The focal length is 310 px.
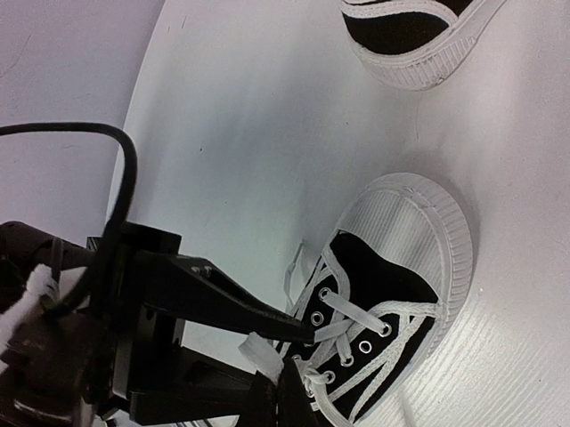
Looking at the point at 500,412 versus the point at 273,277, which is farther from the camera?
the point at 273,277

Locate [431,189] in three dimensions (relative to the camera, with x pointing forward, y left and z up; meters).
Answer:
(0.157, -0.086, 0.014)

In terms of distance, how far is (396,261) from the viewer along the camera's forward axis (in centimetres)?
16.0

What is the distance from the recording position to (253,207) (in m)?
0.296

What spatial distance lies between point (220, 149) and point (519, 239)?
0.297m

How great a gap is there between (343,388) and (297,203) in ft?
0.499

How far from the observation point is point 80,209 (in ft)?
1.984

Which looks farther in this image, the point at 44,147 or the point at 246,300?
the point at 44,147

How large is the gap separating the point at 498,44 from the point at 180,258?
0.764 feet

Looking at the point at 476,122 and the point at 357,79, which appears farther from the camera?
the point at 357,79

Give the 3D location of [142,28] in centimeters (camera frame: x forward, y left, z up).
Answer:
(51.9, 28.5, 39.1)

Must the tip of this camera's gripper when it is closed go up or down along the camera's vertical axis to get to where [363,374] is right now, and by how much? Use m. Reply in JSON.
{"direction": "down", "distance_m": 0.043}

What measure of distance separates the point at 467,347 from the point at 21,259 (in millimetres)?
271

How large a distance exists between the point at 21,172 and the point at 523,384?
793 mm

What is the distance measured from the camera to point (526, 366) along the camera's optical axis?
0.130 m

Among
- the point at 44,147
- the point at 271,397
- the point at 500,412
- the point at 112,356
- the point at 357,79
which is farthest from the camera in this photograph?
the point at 44,147

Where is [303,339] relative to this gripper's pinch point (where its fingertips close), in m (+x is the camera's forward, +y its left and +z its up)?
(0.036, -0.009, -0.005)

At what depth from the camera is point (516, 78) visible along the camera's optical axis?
0.140 m

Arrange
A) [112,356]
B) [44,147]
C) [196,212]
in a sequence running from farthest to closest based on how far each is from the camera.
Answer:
[44,147] > [196,212] > [112,356]

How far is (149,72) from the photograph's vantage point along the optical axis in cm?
51.5

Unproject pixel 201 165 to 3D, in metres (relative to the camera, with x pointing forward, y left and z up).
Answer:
(0.361, 0.093, 0.059)

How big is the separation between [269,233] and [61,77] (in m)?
0.538

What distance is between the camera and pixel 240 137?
0.312 meters

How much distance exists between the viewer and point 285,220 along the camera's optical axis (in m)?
0.267

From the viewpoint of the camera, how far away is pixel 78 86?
49.1cm

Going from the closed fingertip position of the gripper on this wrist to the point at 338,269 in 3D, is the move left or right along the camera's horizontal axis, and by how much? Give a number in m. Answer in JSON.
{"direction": "right", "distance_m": 0.034}

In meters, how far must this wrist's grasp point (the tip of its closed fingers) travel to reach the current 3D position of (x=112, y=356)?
0.080
